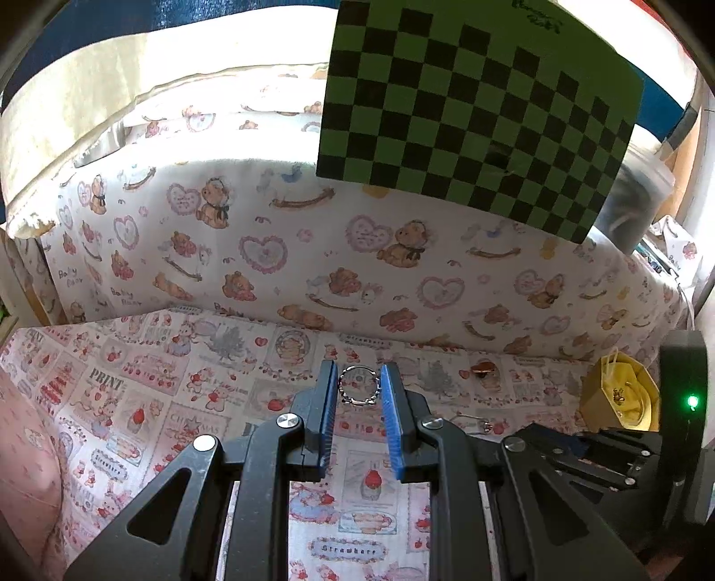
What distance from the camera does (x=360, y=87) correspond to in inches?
3.64

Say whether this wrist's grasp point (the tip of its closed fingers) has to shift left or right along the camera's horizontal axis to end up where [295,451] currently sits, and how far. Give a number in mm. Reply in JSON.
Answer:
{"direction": "left", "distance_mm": 17}

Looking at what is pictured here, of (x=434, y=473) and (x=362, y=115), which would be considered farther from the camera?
(x=362, y=115)

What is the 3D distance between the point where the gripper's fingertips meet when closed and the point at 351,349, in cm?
9.1

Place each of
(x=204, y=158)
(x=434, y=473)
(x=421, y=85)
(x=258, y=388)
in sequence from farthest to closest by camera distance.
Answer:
(x=258, y=388), (x=204, y=158), (x=421, y=85), (x=434, y=473)

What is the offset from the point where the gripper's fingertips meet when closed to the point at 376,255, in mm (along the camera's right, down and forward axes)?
(14, -63, 49)

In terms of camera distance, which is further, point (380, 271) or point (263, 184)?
point (380, 271)

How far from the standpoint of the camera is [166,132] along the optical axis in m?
0.203

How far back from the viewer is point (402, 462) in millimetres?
67

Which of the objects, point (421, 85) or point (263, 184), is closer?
point (421, 85)

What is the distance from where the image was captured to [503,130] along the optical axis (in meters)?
0.098

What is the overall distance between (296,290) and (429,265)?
98mm

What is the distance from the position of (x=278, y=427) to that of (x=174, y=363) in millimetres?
165

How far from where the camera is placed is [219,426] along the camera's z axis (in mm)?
153

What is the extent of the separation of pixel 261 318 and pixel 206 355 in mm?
57

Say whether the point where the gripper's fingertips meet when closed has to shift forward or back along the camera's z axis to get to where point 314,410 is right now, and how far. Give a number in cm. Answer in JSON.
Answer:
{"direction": "back", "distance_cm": 4.6}

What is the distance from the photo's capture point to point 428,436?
0.238 feet

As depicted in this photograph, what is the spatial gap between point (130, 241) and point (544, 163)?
300mm

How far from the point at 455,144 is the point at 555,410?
0.814ft

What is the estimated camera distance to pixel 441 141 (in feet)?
0.352

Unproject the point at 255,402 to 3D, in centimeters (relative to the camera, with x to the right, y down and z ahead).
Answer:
(-6.9, 7.2, 17.2)

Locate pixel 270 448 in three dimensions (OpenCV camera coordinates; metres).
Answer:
(-0.023, 0.041, 0.065)

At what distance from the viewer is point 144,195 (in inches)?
5.85

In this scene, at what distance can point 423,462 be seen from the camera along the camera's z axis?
6.5 centimetres

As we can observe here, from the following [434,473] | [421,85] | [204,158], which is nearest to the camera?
[434,473]

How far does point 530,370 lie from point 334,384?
22.6 cm

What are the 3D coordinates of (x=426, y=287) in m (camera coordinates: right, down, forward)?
(0.052, -0.008, 0.197)
